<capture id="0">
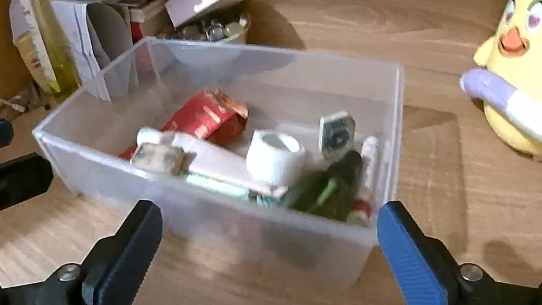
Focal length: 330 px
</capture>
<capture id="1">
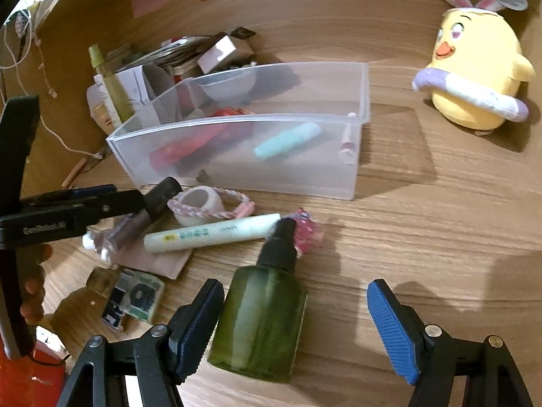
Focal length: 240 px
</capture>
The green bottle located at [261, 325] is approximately 39 mm in width.
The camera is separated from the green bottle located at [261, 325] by 94 mm.
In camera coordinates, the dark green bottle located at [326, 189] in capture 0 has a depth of 217 mm.
